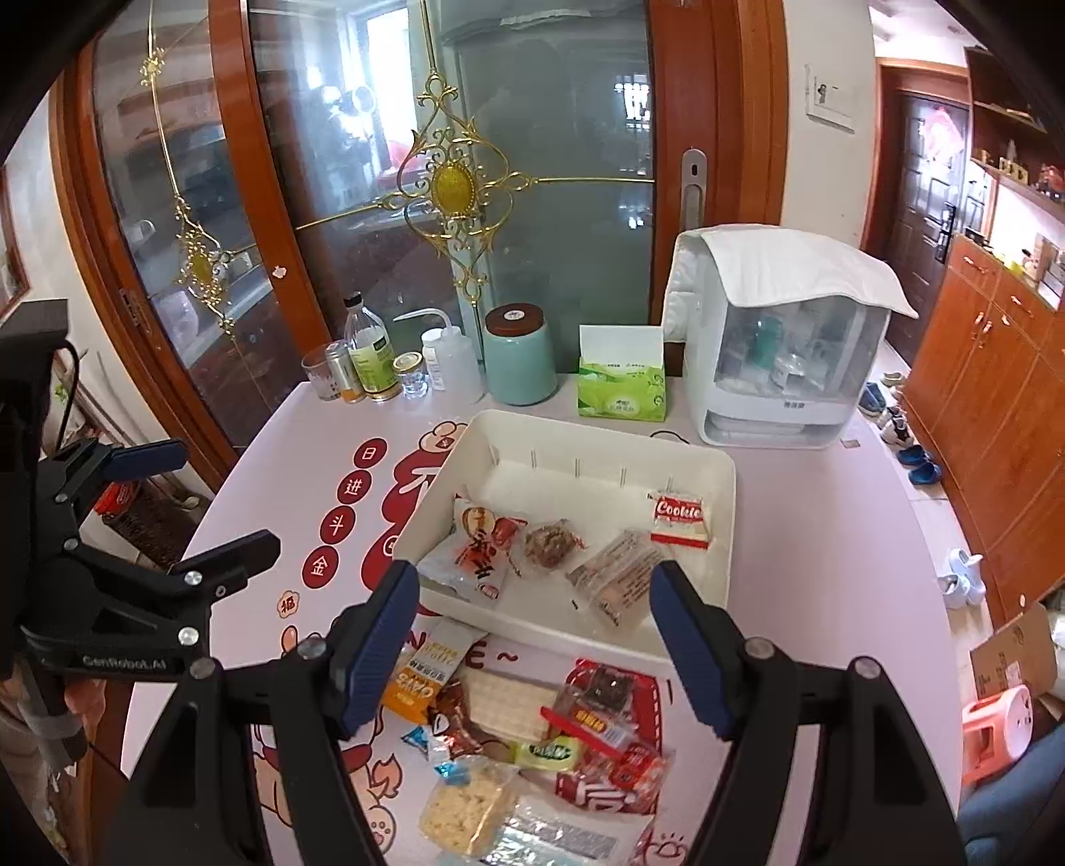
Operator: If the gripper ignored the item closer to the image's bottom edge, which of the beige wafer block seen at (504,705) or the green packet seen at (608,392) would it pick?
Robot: the green packet
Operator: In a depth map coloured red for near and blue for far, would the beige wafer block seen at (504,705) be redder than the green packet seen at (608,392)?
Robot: yes
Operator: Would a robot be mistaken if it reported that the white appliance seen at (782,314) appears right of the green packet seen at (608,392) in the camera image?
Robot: no
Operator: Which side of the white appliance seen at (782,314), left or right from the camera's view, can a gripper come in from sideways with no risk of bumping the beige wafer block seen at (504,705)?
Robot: right
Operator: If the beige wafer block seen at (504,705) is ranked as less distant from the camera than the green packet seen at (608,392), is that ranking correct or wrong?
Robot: correct
